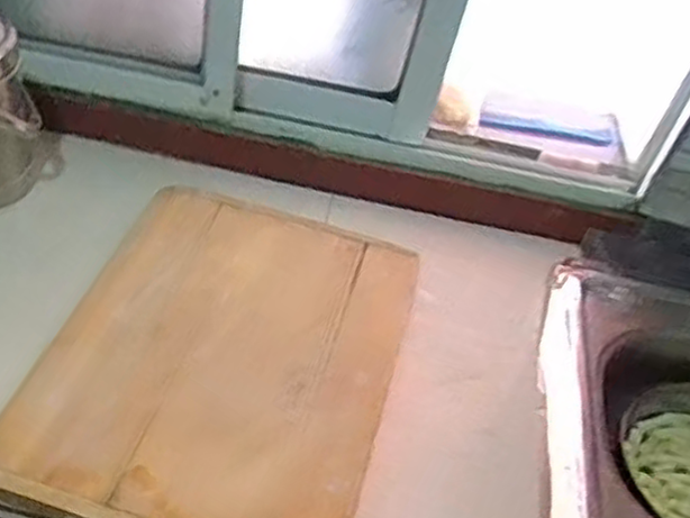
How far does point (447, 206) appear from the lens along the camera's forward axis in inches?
43.68

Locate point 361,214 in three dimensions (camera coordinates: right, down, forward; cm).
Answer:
(1.4, -5.6, 111.4)

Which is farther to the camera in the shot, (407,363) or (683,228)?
(683,228)

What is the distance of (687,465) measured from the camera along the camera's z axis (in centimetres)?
95.0

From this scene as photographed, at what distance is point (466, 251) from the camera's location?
3.527ft

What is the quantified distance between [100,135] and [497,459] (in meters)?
0.716

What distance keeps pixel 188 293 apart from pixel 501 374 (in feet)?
1.182

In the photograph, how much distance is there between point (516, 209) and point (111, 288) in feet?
1.861

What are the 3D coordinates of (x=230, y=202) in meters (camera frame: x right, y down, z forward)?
(-0.152, -0.068, 0.991)

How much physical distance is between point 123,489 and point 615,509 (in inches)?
18.71

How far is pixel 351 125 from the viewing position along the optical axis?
1.142 m

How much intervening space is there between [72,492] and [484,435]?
41.7 centimetres

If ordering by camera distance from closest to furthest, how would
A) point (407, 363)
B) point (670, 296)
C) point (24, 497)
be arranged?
1. point (24, 497)
2. point (407, 363)
3. point (670, 296)

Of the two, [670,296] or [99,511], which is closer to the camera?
[99,511]

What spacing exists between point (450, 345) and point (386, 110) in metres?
0.404

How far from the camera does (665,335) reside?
3.312ft

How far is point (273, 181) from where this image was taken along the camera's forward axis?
1.116 meters

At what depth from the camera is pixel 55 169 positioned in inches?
39.86

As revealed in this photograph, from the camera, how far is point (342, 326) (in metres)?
0.854

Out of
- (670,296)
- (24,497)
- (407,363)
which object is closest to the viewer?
(24,497)

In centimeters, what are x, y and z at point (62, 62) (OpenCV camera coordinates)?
(-39.9, -27.0, 106.6)

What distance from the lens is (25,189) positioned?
3.143 ft
